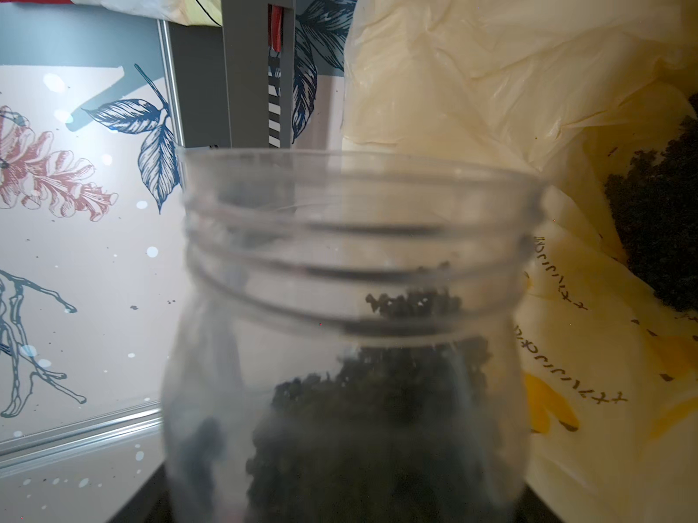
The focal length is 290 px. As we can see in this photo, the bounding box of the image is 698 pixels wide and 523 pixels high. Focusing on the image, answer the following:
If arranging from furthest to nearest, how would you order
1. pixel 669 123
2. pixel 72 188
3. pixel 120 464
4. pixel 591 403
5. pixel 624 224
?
pixel 120 464
pixel 72 188
pixel 624 224
pixel 669 123
pixel 591 403

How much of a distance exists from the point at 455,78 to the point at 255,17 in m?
0.144

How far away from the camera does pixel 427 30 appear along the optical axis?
16.9 cm

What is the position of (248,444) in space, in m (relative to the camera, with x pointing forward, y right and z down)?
(0.076, -0.027, 0.045)

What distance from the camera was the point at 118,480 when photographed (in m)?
0.467

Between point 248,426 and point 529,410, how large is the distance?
17.8cm

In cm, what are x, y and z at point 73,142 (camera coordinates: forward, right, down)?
(31.6, -32.5, -13.2)

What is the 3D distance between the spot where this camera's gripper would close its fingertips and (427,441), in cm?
3.3

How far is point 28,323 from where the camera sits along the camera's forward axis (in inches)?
15.16

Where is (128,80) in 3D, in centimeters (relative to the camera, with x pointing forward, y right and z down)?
(31.2, -25.3, -19.5)

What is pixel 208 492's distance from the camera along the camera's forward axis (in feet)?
0.207

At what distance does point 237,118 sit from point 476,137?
0.181m

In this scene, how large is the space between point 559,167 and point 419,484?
314 mm

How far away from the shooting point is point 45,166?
315 millimetres

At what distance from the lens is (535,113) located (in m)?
0.254

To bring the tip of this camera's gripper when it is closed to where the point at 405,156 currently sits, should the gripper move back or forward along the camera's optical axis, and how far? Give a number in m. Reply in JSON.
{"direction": "forward", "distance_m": 0.130}

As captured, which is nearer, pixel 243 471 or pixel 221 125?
pixel 243 471

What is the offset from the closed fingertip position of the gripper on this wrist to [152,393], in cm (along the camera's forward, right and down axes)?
(43.4, -36.4, 18.5)

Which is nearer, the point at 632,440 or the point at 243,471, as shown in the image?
the point at 243,471

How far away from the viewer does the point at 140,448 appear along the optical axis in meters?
0.506

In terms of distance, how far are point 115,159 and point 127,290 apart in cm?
18.7

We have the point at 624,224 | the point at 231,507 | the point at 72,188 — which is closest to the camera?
the point at 231,507

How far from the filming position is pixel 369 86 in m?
0.192

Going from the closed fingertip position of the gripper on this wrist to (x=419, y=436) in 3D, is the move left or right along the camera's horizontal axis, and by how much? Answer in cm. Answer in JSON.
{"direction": "right", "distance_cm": 2.7}

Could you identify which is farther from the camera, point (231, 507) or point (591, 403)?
point (591, 403)

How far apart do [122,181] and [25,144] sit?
0.096m

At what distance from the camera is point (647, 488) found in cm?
12.5
